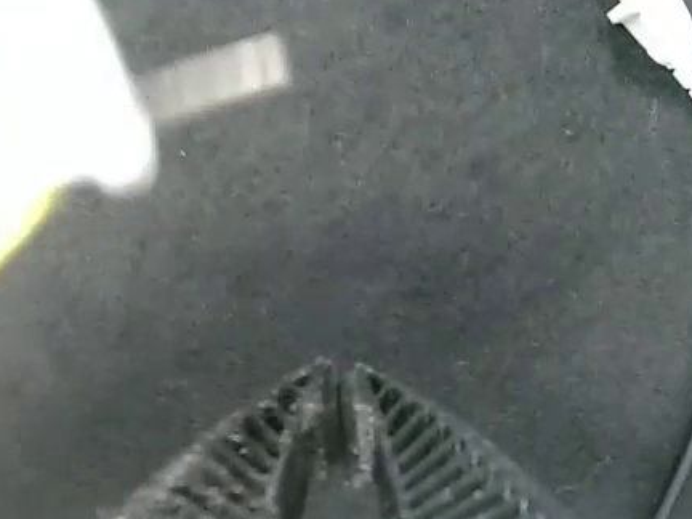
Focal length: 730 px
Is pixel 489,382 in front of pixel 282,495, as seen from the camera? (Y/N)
N
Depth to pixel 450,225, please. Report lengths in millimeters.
It's about 197 mm away.
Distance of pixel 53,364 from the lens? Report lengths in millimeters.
Somewhere near 190 mm.
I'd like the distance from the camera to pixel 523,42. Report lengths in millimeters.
I'd say 206 mm.
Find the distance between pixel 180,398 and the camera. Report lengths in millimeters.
That's 188 mm.
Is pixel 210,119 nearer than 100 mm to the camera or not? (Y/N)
N
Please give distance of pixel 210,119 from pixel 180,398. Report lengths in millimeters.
About 75 mm apart.
